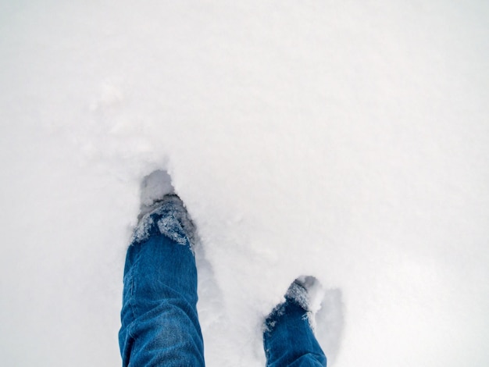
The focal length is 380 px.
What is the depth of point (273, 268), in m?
0.908
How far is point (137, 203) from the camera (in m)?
0.902
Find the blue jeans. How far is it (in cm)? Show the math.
Pixel: (176, 301)
Opposite edges: (125, 265), (323, 365)
Apparent size = √((323 - 125)² + (365 - 265)²) = 222 px
True size ≈ 45.7 cm
Depth = focal length × true size / apparent size = 380 × 45.7 / 222 = 78.2 cm
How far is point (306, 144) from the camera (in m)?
0.871
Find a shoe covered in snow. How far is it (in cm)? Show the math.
Pixel: (162, 212)
Opposite edges: (147, 176), (190, 248)
Apparent size = √((190 - 147)² + (248 - 176)²) = 84 px
True size ≈ 19.7 cm
Depth = focal length × true size / apparent size = 380 × 19.7 / 84 = 89.1 cm
